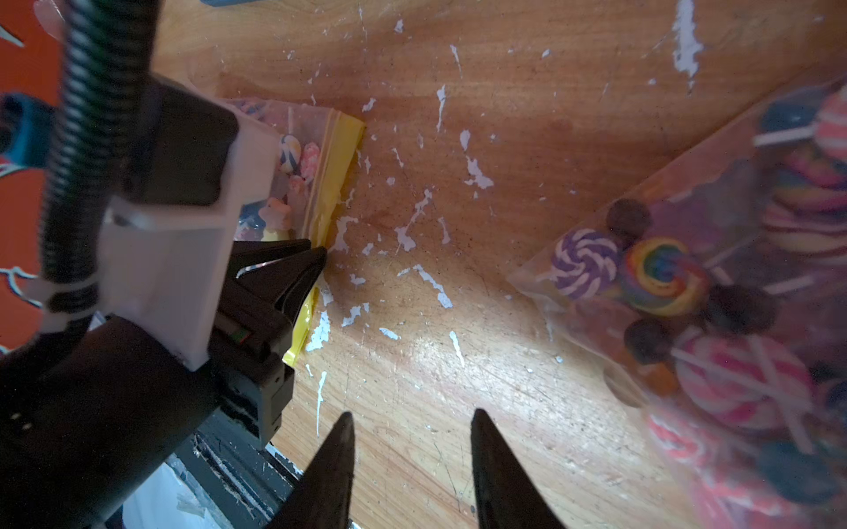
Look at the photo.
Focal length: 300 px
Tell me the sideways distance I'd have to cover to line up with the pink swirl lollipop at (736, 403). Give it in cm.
9.8 cm to the right
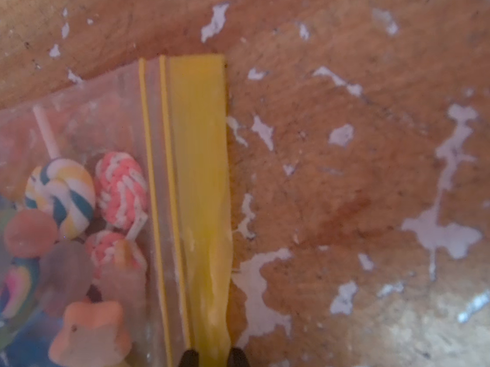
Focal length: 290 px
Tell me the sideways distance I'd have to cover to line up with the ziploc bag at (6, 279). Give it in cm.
6.7 cm to the left
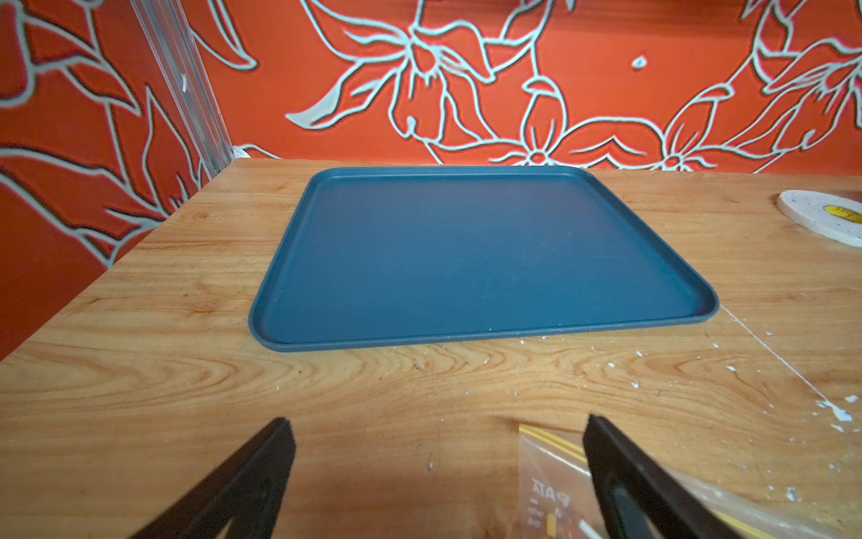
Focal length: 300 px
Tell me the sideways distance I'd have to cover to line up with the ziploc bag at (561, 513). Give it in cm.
6.4 cm to the right
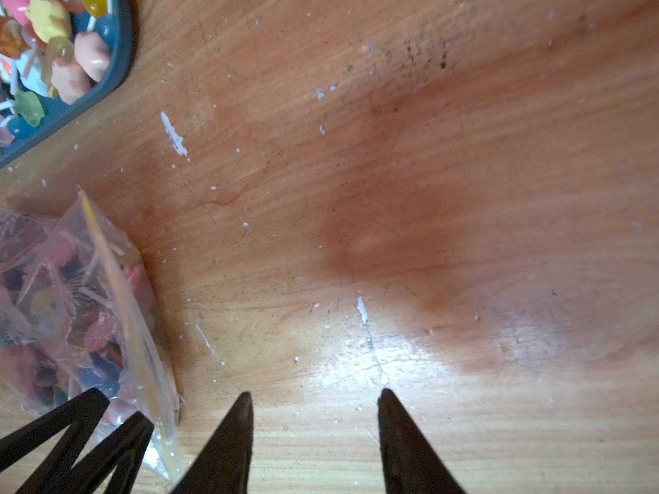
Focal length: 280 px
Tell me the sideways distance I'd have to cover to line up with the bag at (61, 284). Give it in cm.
18.3 cm to the left
